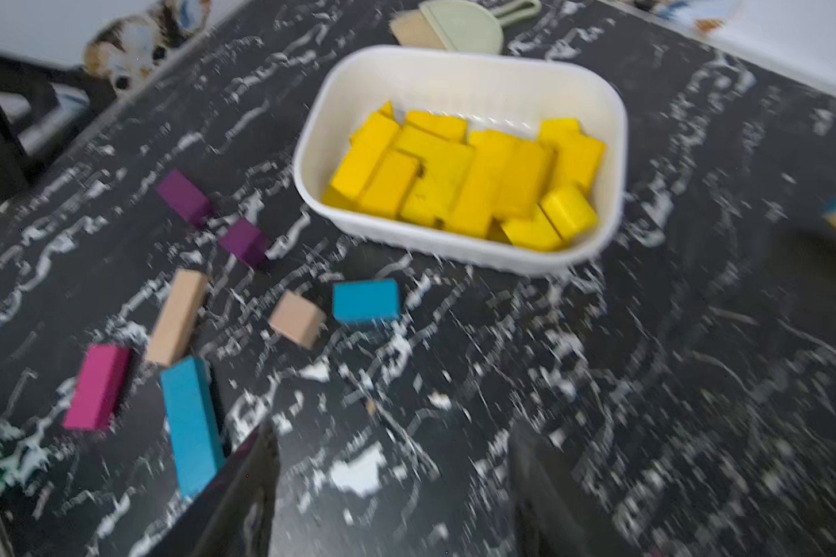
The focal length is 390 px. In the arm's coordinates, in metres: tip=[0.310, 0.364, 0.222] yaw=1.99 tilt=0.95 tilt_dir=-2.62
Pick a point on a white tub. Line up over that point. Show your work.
White tub: at (455, 61)
Going straight down, the gripper lands at: (436, 440)
Gap right in the image ≈ 0.031 m
Gap up in the image ≈ 0.273 m
Image right, in the arm's axes = (cos(yaw), sin(yaw)) = (cos(1.99), sin(1.99)) = (-0.407, 0.913)
Image up, in the arm's axes = (-sin(yaw), cos(yaw)) = (-0.913, -0.407)
Move = gap right × image right + gap up × image up = 0.031 × (-0.407, 0.913) + 0.273 × (-0.913, -0.407) = (-0.262, -0.083) m
Target = tip + move = (0.310, 0.364) + (-0.262, -0.083) = (0.048, 0.281) m
Distance to move = √((-0.262)² + (-0.083)²) = 0.275 m
Already lined up (within 0.02 m)? 0.275 ≥ 0.02, so no
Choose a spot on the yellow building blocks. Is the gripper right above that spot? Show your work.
Yellow building blocks: at (467, 176)
Going straight down, the gripper lands at: (436, 440)
Gap right in the image ≈ 0.034 m
Gap up in the image ≈ 0.177 m
Image right, in the arm's axes = (cos(yaw), sin(yaw)) = (cos(1.99), sin(1.99)) = (-0.407, 0.913)
Image up, in the arm's axes = (-sin(yaw), cos(yaw)) = (-0.913, -0.407)
Move = gap right × image right + gap up × image up = 0.034 × (-0.407, 0.913) + 0.177 × (-0.913, -0.407) = (-0.175, -0.041) m
Target = tip + move = (0.310, 0.364) + (-0.175, -0.041) = (0.135, 0.323) m
Distance to move = √((-0.175)² + (-0.041)²) = 0.180 m
Lined up (within 0.02 m)? 0.180 ≥ 0.02, so no
